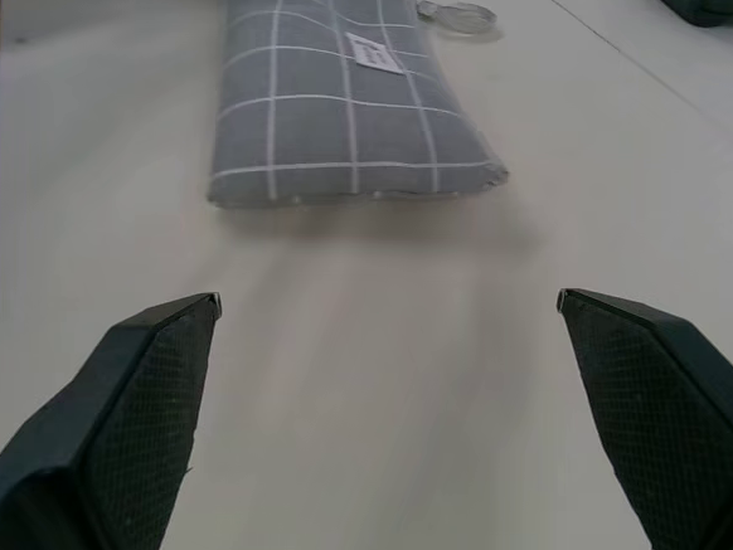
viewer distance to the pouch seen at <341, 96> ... 0.235 metres
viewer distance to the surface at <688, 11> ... 0.420 metres
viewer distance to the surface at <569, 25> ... 0.408 metres
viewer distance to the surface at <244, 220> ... 0.217 metres
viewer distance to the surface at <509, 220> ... 0.237 metres
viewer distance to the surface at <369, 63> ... 0.262 metres
